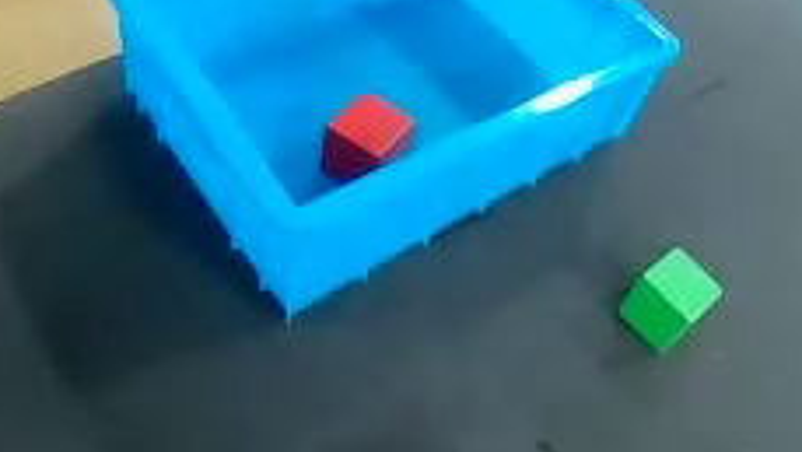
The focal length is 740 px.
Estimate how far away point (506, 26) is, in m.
0.422
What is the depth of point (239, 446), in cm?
25.1
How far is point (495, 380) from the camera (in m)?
0.299
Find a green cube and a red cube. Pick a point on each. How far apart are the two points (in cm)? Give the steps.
Green cube: pixel (670, 296), depth ≈ 31.3 cm
Red cube: pixel (365, 131), depth ≈ 31.0 cm
Gap across the image ≈ 14.9 cm
Depth gap = 31.3 - 31.0 = 0.3 cm
Distance = √(gap across the image² + depth gap²) = √(14.9² + 0.3²) = 14.9 cm
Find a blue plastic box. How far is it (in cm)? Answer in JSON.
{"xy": [436, 1], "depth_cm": 42.4}
